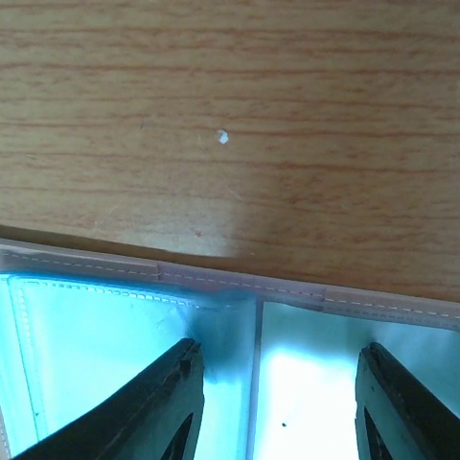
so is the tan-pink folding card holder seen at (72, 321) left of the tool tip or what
Yep.

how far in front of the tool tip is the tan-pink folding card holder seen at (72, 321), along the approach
~0.3 inches.

